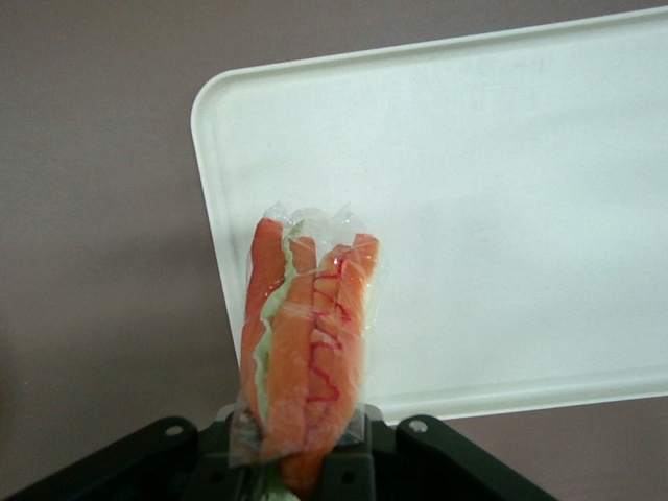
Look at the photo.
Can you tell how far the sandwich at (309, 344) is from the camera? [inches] 4.7
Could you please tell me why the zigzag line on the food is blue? The zigzag line on the food is actually red, not blue.
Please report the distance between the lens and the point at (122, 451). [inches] 4.0
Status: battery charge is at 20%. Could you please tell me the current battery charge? The battery charge is at 20%.
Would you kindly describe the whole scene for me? A black gripper at the bottom of the view is at a bread-like food item in clear wrapping, which has a green frilly layer and a red zigzag line. Behind it, a pale tray with a raised rim rests on a plain brownish-grey surface.
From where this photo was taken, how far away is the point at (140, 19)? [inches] 10.4
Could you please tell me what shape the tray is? The visible part of the tray suggests a rectangle with rounded corners.
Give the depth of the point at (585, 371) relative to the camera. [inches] 12.2
